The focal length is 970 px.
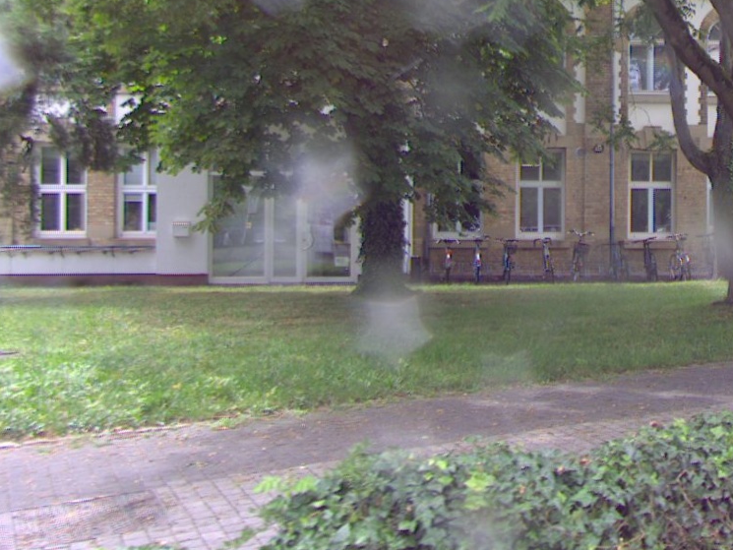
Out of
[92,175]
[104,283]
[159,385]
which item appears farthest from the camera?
[92,175]

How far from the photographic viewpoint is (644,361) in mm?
8426

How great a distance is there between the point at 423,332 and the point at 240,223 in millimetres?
15408

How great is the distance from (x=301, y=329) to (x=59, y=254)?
46.7 ft

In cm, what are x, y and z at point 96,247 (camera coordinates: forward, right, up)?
(2391, -588, 64)

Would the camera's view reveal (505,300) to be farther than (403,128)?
Yes

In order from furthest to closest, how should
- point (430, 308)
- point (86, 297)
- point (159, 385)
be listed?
point (86, 297), point (430, 308), point (159, 385)

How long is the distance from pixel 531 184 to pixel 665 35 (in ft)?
66.1

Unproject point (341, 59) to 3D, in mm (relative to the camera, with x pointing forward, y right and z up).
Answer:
(11422, -255, 2388)

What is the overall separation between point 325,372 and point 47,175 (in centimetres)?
2578

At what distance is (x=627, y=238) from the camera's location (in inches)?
952

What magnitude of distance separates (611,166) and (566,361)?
16746 millimetres

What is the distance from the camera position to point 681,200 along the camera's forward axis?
24.0 meters

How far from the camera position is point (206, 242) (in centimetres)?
2357

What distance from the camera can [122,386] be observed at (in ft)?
24.9

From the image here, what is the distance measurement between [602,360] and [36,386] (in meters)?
4.51

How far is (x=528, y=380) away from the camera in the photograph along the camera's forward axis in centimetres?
790

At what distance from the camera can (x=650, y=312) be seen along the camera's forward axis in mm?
11197

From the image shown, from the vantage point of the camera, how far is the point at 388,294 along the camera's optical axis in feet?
52.2

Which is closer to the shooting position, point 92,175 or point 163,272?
point 163,272

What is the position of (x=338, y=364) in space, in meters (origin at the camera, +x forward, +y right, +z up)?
(8.30, -0.19, -0.70)

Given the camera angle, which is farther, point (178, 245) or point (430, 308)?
point (178, 245)

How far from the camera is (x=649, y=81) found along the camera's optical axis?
955 inches
